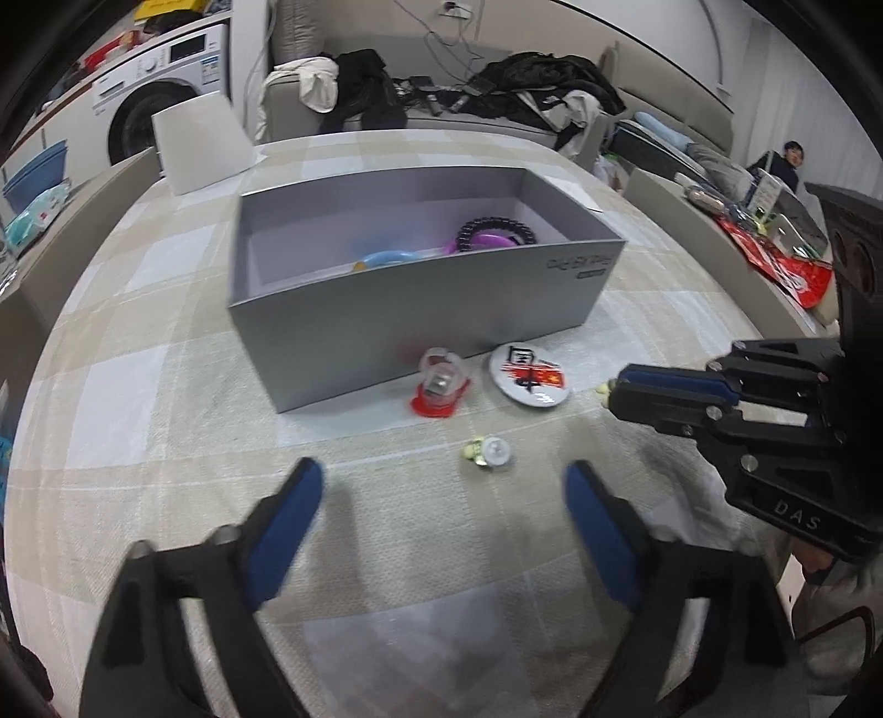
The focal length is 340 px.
- A vertical line sweeps across the photo from left to right. Which does it reach last, the round white badge or the white lamp shade?
= the round white badge
- Pulling a blind down over this picture from the top, which disappears first: the white lamp shade or the round white badge?
= the white lamp shade
- Which half of the photo would a careless crop have to discard to lose the white lamp shade, right or left?
= left
